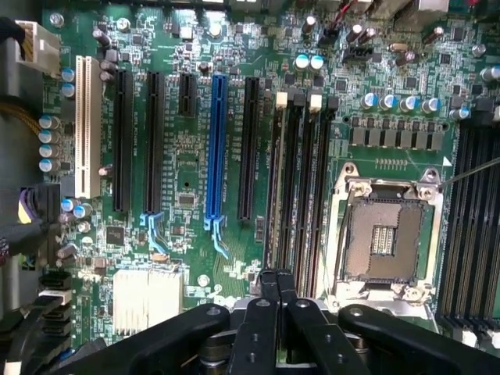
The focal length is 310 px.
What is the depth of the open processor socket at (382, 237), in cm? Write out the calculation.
Actual size ≈ 7.7 cm
Edge pixels: (329, 232), (439, 244)
Size in pixels = √((439 - 329)² + (244 - 232)²) = 111 px
Distance from the camera = focal length × actual size / size in pixels = 310 × 7.7 / 111 = 21.5 cm
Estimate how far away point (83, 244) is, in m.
0.207
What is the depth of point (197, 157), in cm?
20.2
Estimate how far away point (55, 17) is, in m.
0.189
